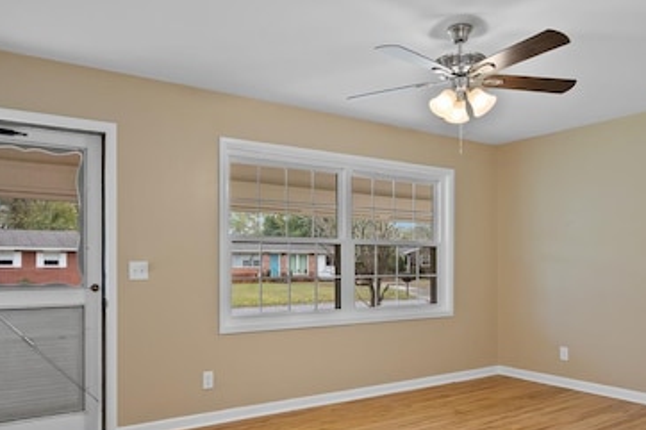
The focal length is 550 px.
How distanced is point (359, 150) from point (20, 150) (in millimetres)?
2621

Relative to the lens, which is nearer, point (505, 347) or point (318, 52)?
point (318, 52)

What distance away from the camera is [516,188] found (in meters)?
5.72

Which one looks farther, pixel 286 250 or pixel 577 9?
pixel 286 250

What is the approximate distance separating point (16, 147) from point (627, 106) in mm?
4512

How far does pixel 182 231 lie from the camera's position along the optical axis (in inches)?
154

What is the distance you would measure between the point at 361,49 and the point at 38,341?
2718 millimetres

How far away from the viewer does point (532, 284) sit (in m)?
5.47

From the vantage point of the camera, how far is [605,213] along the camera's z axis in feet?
16.1

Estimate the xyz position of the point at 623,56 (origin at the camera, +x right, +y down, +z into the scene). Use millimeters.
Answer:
(1853, -965, 3472)

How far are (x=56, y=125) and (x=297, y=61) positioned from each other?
1582 mm

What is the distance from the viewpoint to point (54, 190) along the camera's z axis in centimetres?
357

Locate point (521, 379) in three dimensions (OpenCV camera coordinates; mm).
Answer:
(2019, 1673, 5421)

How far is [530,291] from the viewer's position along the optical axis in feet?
18.0

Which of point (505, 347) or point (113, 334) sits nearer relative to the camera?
point (113, 334)

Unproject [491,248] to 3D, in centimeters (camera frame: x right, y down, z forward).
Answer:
(179, 37, 579)

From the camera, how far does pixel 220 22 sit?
3046mm

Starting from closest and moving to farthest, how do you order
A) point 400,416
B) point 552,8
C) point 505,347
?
1. point 552,8
2. point 400,416
3. point 505,347

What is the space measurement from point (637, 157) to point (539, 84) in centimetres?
221

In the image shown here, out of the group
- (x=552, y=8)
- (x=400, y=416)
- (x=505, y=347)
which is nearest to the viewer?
(x=552, y=8)

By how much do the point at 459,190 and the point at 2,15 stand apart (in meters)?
4.08

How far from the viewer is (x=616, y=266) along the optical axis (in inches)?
189

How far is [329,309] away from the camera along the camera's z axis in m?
4.72
